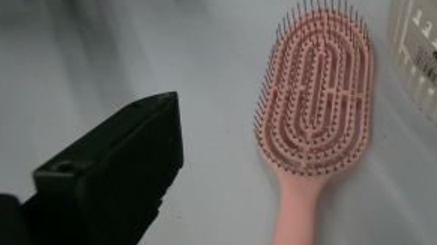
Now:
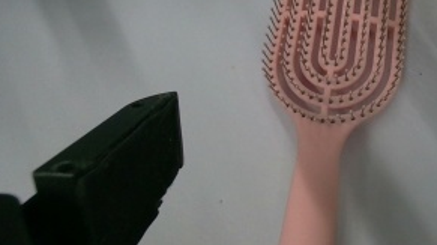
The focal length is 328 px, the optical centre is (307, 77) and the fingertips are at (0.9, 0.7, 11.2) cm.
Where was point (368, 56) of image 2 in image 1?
[341, 121]
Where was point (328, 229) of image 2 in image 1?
out of view
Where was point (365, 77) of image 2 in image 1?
[338, 138]
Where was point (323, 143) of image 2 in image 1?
[302, 192]
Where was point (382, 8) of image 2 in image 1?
[351, 83]
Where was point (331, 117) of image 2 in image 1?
[309, 171]
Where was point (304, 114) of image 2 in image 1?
[286, 168]
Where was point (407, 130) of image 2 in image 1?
[374, 183]
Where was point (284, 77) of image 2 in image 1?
[271, 138]
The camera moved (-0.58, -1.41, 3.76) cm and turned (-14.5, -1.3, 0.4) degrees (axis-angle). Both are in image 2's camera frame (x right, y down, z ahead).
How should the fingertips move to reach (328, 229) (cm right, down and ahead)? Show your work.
Match in image 1: out of view, so can't triangulate
Depth ≈ 14.3 cm
Right of the camera = (x − centre x) × depth / focal length = (328 − 307) × 14.3 / 328 = 0.9 cm
Down from the camera = (y − centre y) × depth / focal length = (229 − 77) × 14.3 / 328 = 6.6 cm
Offset = (right, down, depth) − fingertips = (0.9, 6.6, 14.3) − (0.9, 0.7, 11.2) = (0.0, 5.9, 3.1) cm
If I closed now, would that point be between the fingertips? no
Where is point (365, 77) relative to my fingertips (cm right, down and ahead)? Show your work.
Match in image 1: (338, 138)
Lens distortion: small
With the camera's turn undone = (338, 138) rotated by (14.5, 1.3, -0.4) degrees = (345, 54)
Disparity in y = 54 − 77 = -23 px
Pixels from centre = 54 − 77 = -23 px
Depth = (focal length × move down − pixels from centre × move ahead) / disparity = (328 × (-1.41) − (-23) × 3.76) / (-23) = (-462.48 − (-86.48)) / (-23) = -376 / (-23) = 16.3 cm
Right of the camera = (x − centre x) × depth / focal length = (365 − 307) × 16.3 / 328 = 2.9 cm
Down from the camera = (y − centre y) × depth / focal length = (77 − 77) × 16.3 / 328 = 0.0 cm
Offset = (right, down, depth) − fingertips = (2.9, 0.0, 16.3) − (0.9, 0.7, 11.2) = (2.0, -0.7, 5.1) cm
If I closed now, would that point be between the fingertips? no
